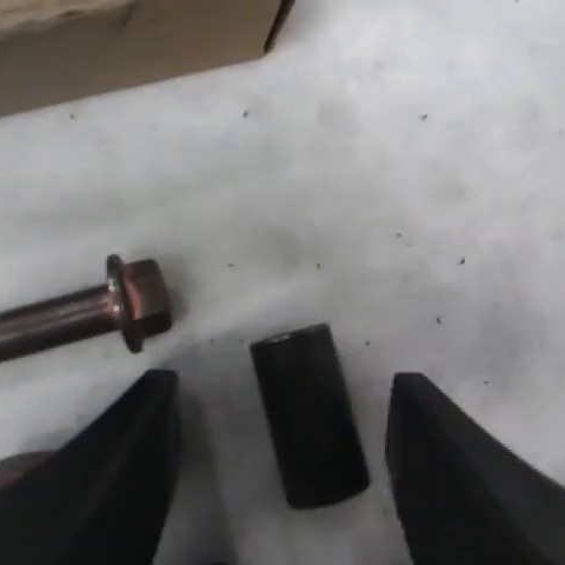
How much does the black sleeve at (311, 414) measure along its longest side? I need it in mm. Roughly 37 mm.
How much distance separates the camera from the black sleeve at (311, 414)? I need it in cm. Roughly 12.5 cm.
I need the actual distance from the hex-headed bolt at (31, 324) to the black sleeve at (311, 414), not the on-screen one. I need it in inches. Roughly 2.4 in.
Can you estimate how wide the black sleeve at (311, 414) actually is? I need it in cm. Roughly 1.9 cm.
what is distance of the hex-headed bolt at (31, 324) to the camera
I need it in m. Roughly 0.118 m.
